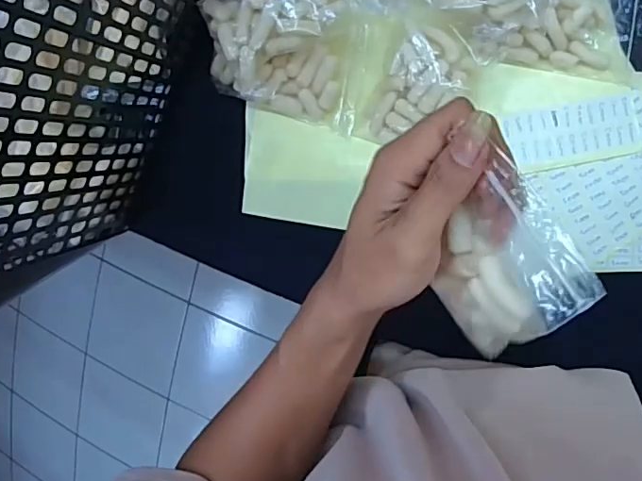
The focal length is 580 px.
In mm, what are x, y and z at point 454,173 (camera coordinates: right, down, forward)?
(58, -30, 249)

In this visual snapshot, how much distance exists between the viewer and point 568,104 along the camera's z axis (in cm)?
42.4

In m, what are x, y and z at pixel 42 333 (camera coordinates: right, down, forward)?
(-0.947, 0.317, 1.773)

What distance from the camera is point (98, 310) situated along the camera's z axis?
1.665 meters

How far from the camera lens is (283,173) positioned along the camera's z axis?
1.636 ft

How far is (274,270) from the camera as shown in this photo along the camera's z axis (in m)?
0.513

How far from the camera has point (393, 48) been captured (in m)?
0.442

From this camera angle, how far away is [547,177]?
435mm

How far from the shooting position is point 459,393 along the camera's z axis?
0.347 meters

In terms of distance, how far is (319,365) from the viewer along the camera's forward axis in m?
0.322

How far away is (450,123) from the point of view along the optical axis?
0.824 feet

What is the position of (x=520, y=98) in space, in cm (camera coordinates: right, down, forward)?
(15.6, -11.3, 43.4)
